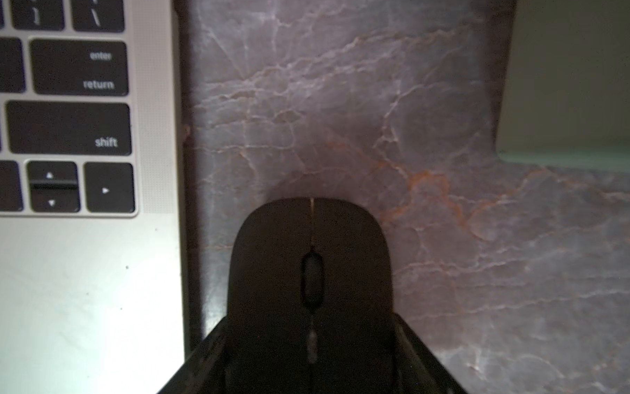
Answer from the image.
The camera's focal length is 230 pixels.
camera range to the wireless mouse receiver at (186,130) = 9 cm
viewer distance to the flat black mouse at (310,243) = 8 cm
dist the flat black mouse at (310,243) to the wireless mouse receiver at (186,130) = 6 cm
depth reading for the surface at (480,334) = 11 cm
